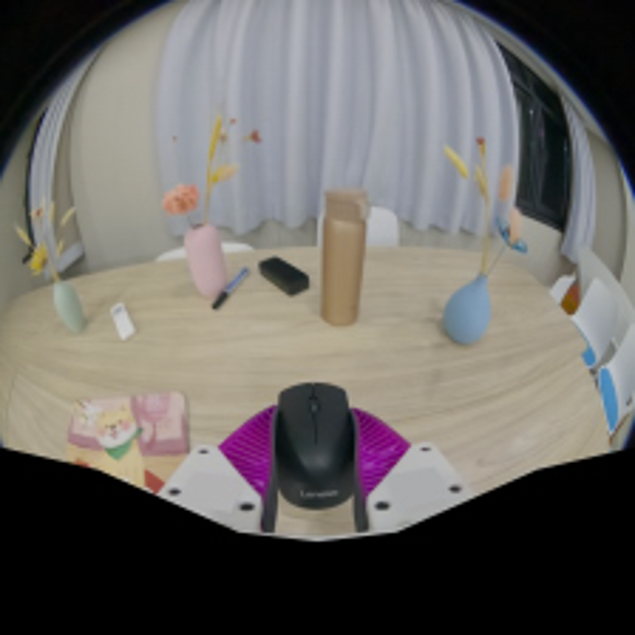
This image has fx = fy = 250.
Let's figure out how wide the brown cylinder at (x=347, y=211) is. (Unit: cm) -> Best guess: 5.2 cm.
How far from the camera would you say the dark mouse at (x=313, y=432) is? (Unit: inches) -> Close to 4.5 in.
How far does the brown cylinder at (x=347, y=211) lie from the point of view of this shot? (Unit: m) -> It's 0.297 m away.
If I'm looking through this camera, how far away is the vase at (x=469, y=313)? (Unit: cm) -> Roughly 33.5 cm from the viewpoint.
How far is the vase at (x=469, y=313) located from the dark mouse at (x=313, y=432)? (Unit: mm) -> approx 330 mm
